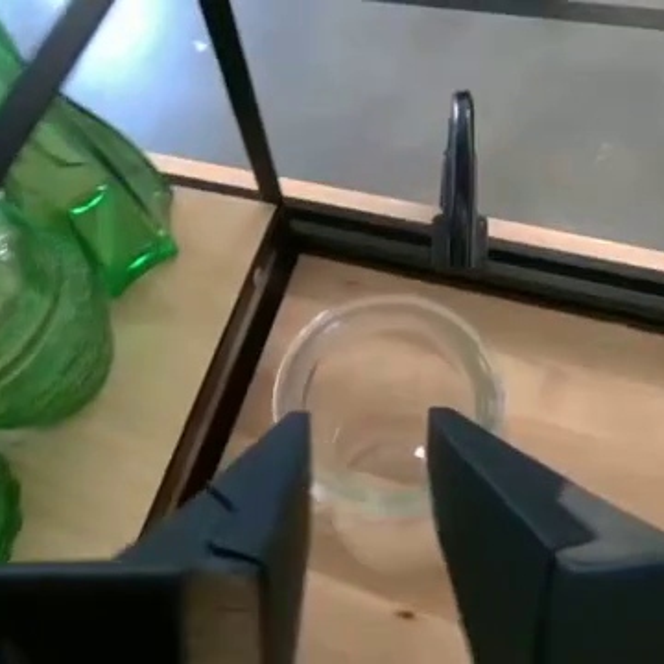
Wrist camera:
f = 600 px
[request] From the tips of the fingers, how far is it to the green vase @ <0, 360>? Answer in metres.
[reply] 0.130
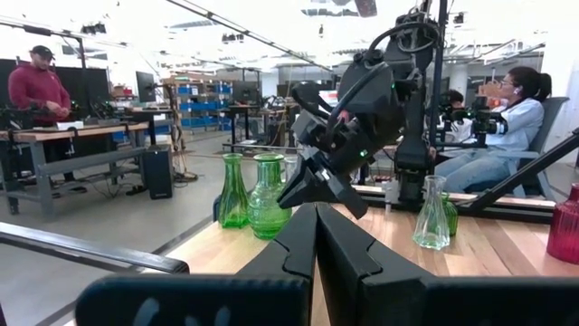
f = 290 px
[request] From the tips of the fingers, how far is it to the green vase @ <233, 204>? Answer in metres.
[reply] 0.437
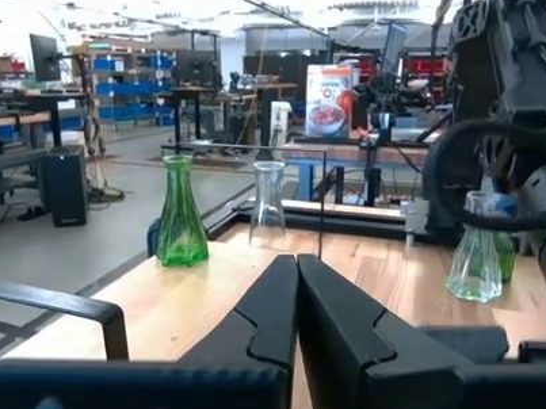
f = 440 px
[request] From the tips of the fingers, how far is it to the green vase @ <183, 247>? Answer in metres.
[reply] 0.434
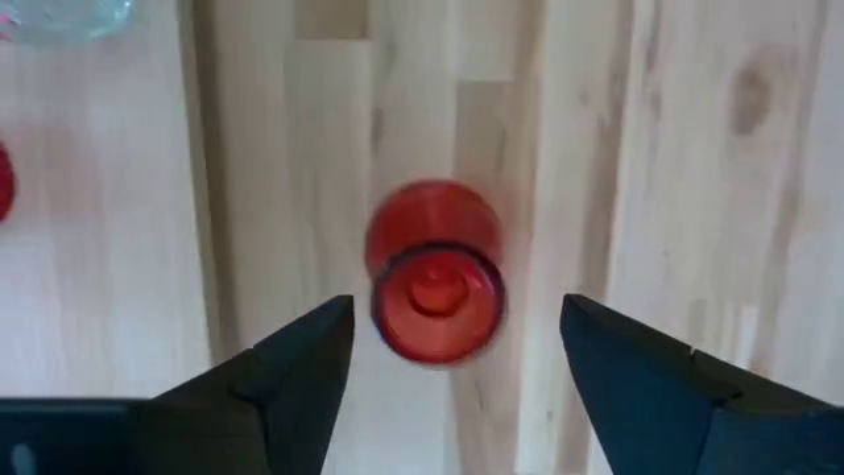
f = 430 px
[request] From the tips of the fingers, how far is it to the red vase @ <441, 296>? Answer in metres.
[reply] 0.035
